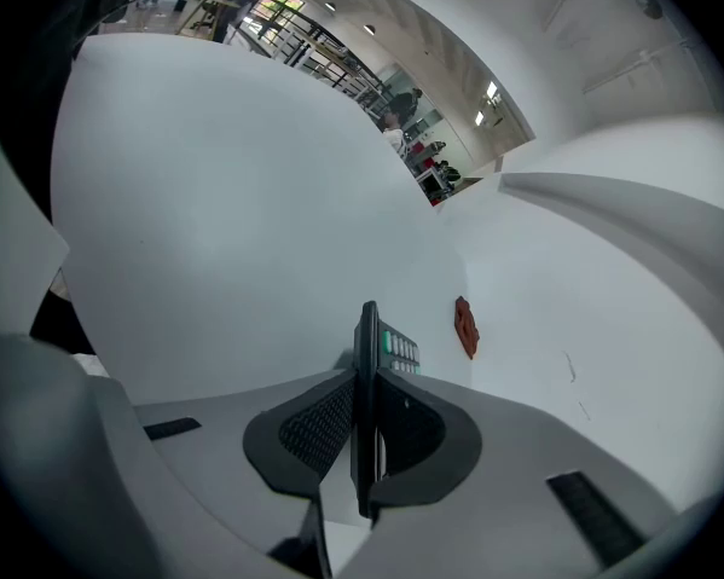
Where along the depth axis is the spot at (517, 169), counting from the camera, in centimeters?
124.6 cm
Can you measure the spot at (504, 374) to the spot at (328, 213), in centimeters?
47.0 cm
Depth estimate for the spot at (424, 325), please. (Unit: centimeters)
28.0 cm
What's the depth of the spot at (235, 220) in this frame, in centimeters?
11.3 cm
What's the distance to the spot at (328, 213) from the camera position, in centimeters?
19.4 cm
